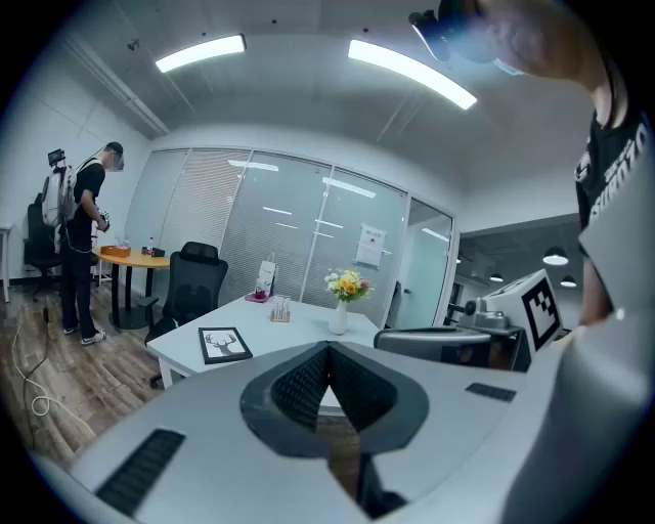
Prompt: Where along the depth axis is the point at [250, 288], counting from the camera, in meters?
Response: 1.744 m

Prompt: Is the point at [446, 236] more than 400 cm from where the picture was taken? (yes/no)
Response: no

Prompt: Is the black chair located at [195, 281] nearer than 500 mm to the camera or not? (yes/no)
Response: no

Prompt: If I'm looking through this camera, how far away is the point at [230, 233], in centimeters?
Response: 173.2 cm

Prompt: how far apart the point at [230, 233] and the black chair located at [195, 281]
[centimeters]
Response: 81.9 cm

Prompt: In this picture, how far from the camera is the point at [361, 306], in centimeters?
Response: 184.2 cm

